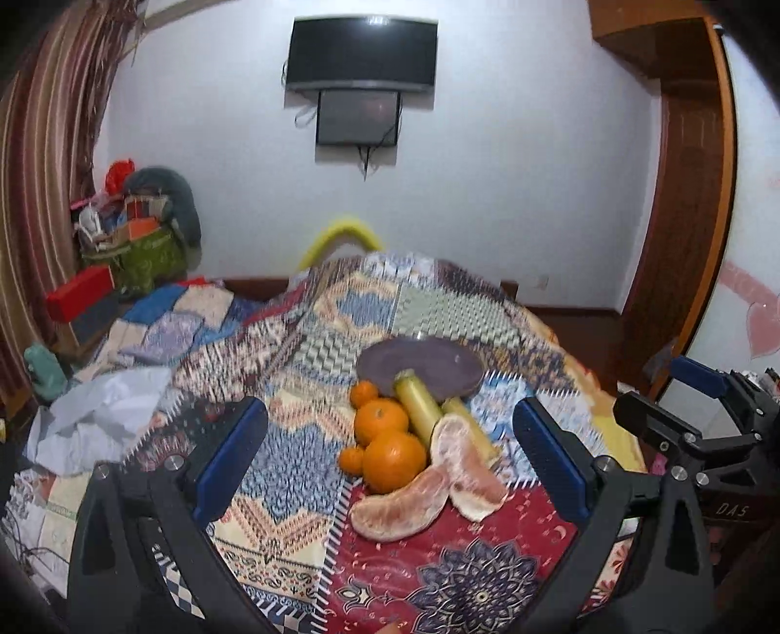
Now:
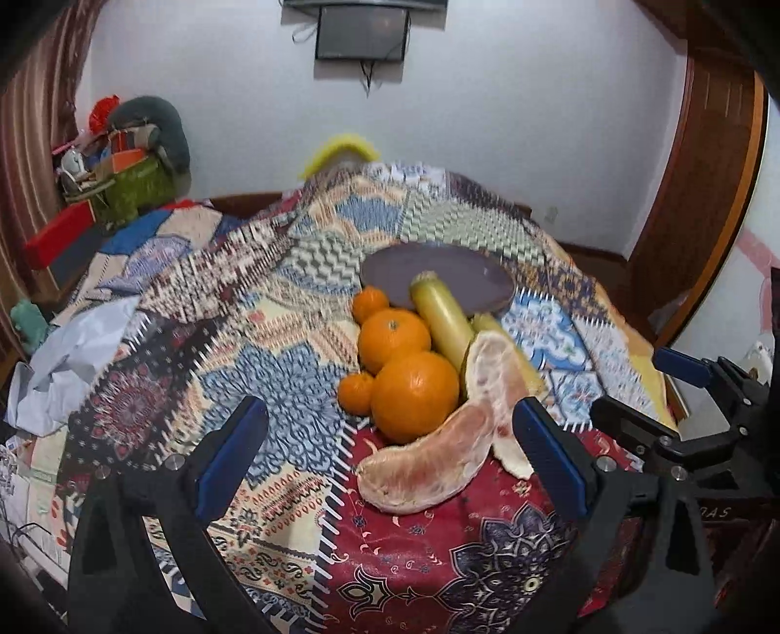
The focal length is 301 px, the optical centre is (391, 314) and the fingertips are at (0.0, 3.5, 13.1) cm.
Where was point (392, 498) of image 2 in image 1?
[375, 529]
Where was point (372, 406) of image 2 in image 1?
[363, 468]
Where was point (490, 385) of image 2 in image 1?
[450, 454]
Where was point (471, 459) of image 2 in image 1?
[432, 505]
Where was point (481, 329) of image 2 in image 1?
[447, 412]
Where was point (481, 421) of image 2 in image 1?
[439, 479]
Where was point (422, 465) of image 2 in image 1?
[396, 507]
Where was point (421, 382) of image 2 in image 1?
[397, 452]
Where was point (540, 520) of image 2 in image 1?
[488, 550]
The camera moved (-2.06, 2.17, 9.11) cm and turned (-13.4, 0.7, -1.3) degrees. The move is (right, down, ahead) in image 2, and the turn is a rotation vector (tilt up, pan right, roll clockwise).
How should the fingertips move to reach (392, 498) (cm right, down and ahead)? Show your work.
Match in image 1: (375, 529)
Lens distortion: too large to triangulate
Depth by eye ≈ 14.9 cm
Right of the camera ≈ 0.1 cm
Down from the camera ≈ 10.5 cm
From the fingertips = (right, down, depth) − fingertips = (0.1, 10.5, 14.9) − (0.0, 3.5, 13.1) = (0.1, 7.0, 1.8) cm
Between the fingers? no
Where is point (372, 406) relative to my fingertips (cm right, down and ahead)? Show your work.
Match in image 1: (363, 468)
Lens distortion: too large to triangulate
Depth by eye ≈ 19.7 cm
Right of the camera ≈ -1.3 cm
Down from the camera ≈ 6.2 cm
From the fingertips = (right, down, depth) − fingertips = (-1.3, 6.2, 19.7) − (0.0, 3.5, 13.1) = (-1.3, 2.7, 6.6) cm
Between the fingers? no
